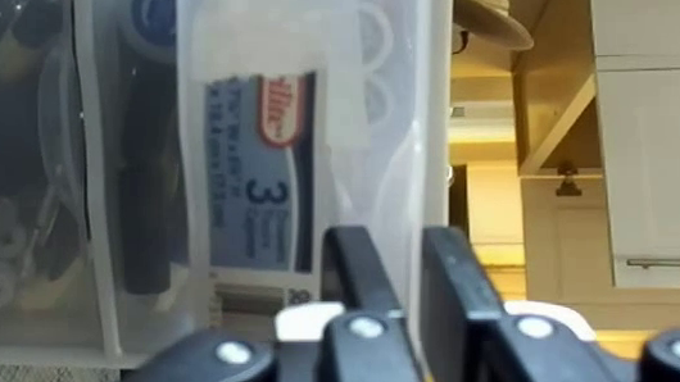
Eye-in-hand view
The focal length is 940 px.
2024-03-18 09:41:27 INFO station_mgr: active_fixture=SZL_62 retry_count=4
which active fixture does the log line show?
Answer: The active fixture is SZL_62.
Am I right that pixel <649, 101> is closer to the camera than the spot at <400, 157>, or not? Answer yes or no.
Answer: No.
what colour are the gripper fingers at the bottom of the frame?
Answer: Black
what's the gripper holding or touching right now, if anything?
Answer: It looks to be touching or right up against the edge of the translucent plastic bin, with its fingers on either side of the wall.
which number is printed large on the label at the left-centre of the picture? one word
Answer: Three
